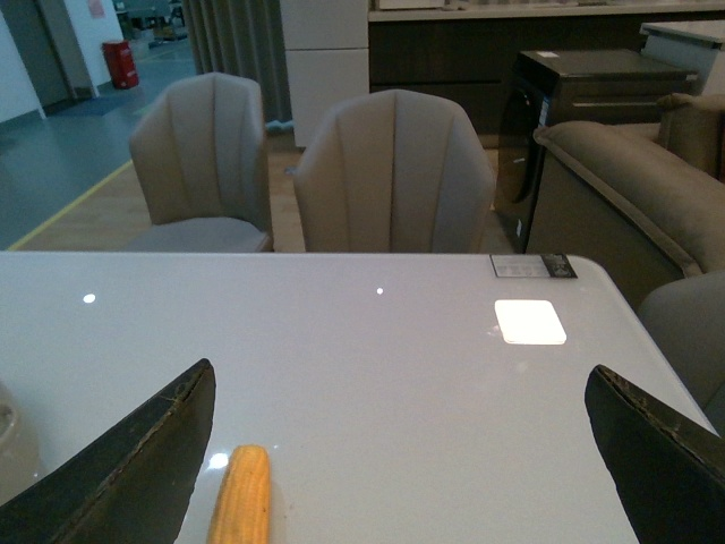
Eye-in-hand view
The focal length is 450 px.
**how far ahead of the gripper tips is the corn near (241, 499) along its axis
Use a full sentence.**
Depth-wise, along the approach, the corn near (241, 499) lies in front of the fingers by 6 in.

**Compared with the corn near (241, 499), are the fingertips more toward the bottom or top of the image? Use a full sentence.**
The fingertips are closer to the top edge than the corn near (241, 499).

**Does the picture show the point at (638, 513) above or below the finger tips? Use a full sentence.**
The point at (638, 513) appears below the finger tips in the picture.

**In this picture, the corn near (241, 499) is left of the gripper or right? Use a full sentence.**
Compared with the jaws, the corn near (241, 499) is off to the left.

